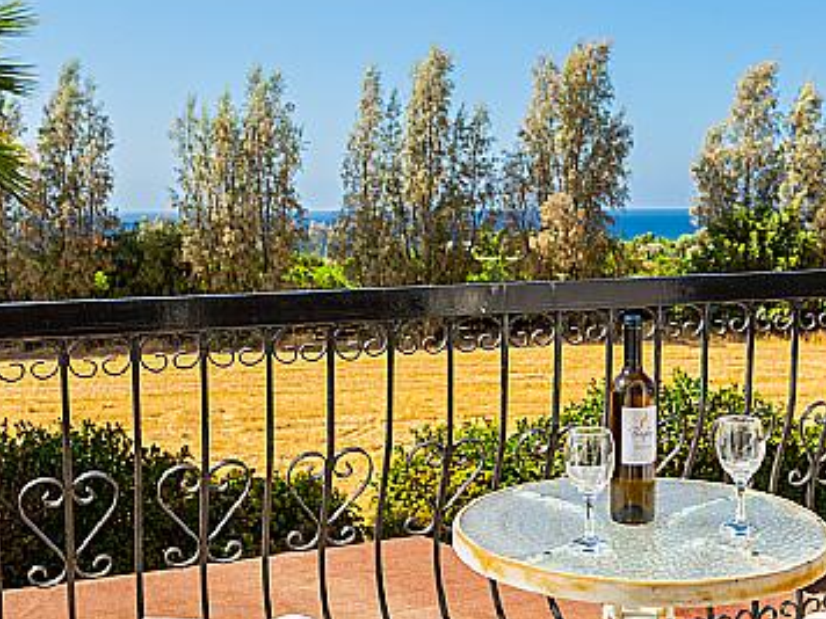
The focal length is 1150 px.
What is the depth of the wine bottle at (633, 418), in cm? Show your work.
Edge pixels: (632, 311), (634, 525)
Physical size: about 35.7 cm
Size in pixels = sqrt((634 - 632)^2 + (525 - 311)^2) = 214 px
Distance from the camera = focal length * physical size / size in pixels = 1150 * 35.7 / 214 = 191.8 cm
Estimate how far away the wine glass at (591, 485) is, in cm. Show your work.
Edge pixels: (589, 425), (589, 553)
Physical size: about 21.3 cm
Size in pixels = 553 - 425 = 128 px
Distance from the camera = focal length * physical size / size in pixels = 1150 * 21.3 / 128 = 191.4 cm
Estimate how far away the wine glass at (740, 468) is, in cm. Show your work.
Edge pixels: (739, 414), (739, 538)
Physical size: about 21.5 cm
Size in pixels = 538 - 414 = 124 px
Distance from the camera = focal length * physical size / size in pixels = 1150 * 21.5 / 124 = 199.4 cm
